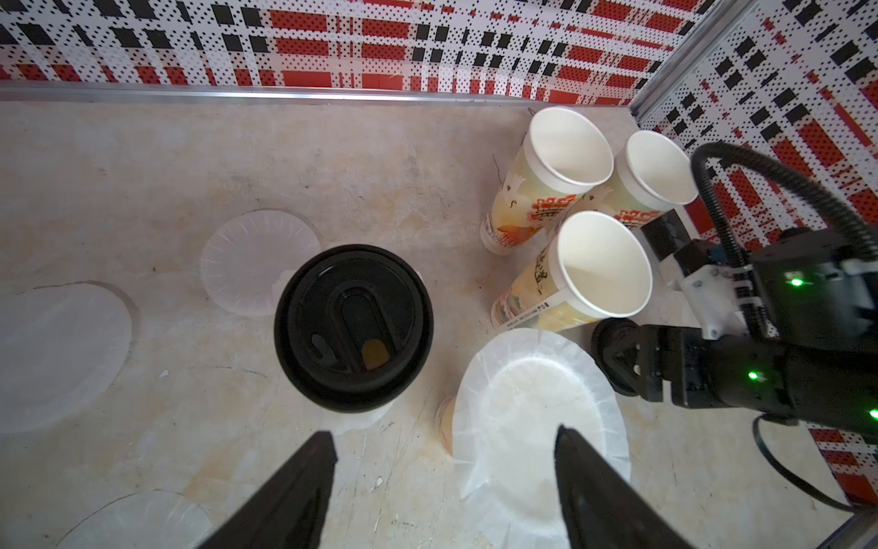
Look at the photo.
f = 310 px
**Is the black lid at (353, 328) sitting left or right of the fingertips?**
Left

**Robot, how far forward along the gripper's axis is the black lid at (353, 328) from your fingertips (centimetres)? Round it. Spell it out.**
Seven centimetres

